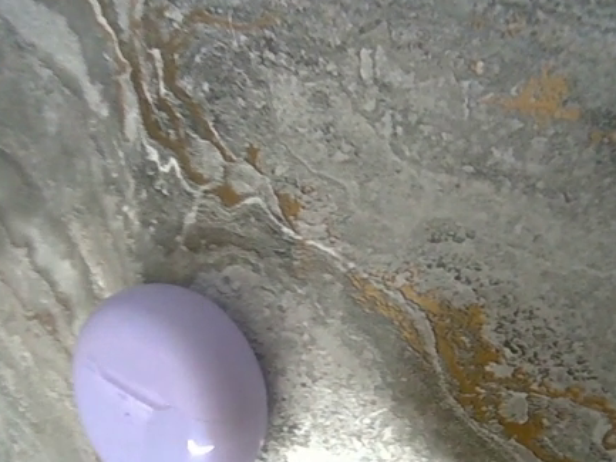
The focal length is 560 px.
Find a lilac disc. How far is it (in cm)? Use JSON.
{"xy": [168, 381], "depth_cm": 10.6}
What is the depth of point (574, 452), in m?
0.090
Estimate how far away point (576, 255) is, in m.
0.083
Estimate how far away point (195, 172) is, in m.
0.119
